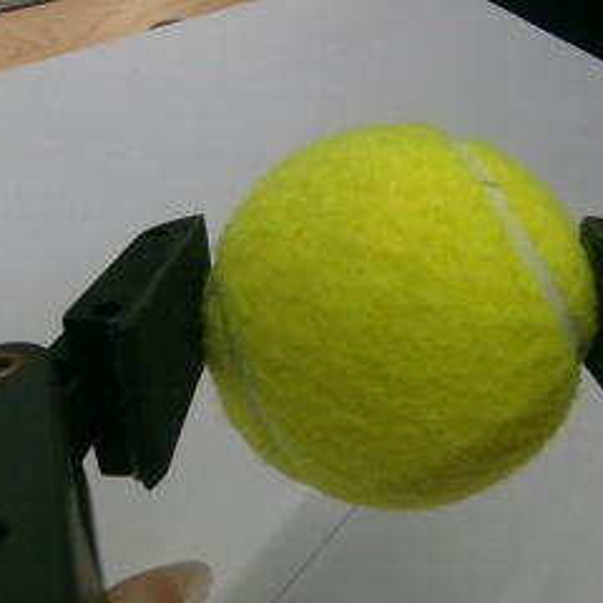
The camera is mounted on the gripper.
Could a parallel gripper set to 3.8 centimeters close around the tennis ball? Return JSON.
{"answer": false}
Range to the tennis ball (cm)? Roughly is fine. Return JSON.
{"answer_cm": 8}
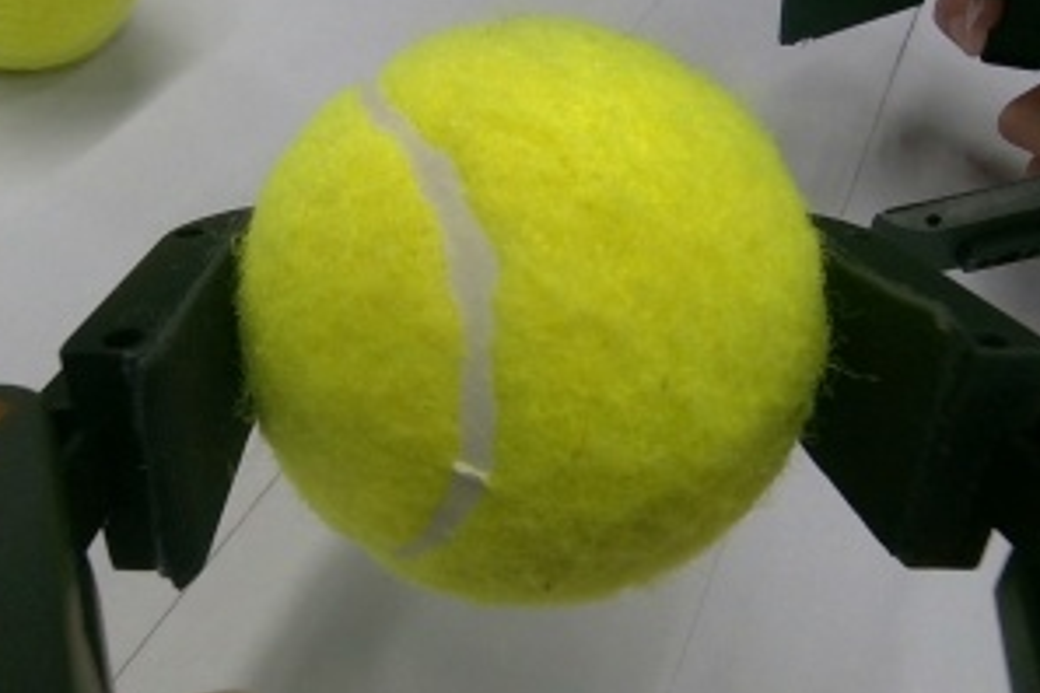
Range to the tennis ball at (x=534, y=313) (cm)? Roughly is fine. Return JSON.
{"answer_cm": 7}
